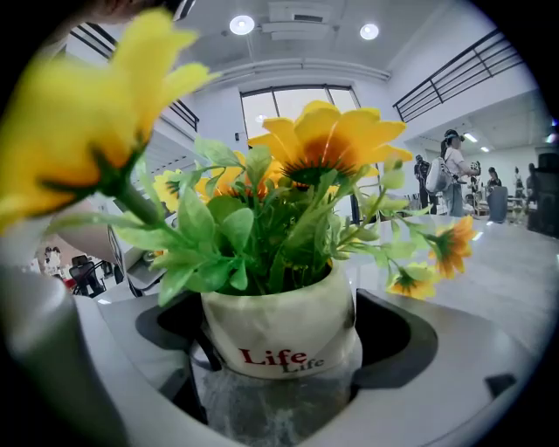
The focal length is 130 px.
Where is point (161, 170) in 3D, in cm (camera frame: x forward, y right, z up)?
(263.2, -305.2, 137.7)

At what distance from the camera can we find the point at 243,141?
8.643 feet

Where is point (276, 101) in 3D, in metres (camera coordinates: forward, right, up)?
(2.618, -0.044, 3.063)

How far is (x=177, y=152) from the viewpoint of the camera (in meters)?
2.078

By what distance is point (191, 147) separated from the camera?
212.7 cm

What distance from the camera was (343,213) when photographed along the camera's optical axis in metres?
3.061

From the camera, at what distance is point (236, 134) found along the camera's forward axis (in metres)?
2.586

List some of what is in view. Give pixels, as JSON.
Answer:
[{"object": "small white pot", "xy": [278, 328]}]

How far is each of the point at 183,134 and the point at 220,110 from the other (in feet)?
4.244

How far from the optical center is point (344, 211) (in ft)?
10.019

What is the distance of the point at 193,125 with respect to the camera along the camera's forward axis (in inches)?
90.44

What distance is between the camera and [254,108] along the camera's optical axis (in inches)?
104.01
